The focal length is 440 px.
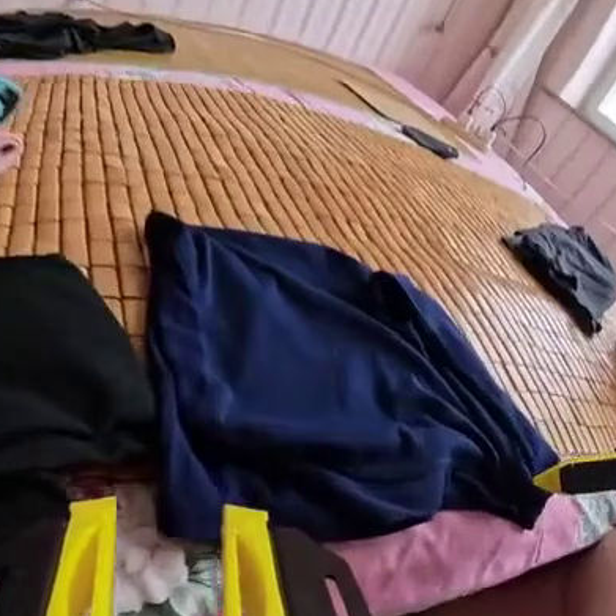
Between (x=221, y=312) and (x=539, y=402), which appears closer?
(x=221, y=312)

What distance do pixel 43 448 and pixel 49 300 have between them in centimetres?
13.7

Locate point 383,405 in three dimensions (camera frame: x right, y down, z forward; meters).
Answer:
(0.075, 0.091, 0.438)

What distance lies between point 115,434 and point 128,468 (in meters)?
0.036

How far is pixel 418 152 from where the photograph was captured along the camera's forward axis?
1303mm

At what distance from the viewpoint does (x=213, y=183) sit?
65.2cm

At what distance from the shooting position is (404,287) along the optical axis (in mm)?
565

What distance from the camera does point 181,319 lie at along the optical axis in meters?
0.387

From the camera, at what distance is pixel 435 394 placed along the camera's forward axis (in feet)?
1.556

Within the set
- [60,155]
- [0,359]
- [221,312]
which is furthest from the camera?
[60,155]

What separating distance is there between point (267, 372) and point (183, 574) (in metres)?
0.191

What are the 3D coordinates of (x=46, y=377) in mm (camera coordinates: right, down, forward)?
(-170, 36, 259)

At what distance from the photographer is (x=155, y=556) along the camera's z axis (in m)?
0.249

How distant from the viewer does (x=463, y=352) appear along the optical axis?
551 mm

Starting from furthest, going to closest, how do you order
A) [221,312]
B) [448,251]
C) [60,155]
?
[448,251]
[60,155]
[221,312]

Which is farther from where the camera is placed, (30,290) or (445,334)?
(445,334)

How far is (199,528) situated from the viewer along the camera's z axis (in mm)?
263

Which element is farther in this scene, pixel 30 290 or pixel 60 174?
pixel 60 174

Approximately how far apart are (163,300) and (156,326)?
0.113 feet

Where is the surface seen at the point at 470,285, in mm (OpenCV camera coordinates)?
(274, -52, 779)

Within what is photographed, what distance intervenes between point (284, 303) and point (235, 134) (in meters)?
0.487

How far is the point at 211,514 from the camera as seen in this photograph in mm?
268

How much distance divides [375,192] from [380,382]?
0.526 m
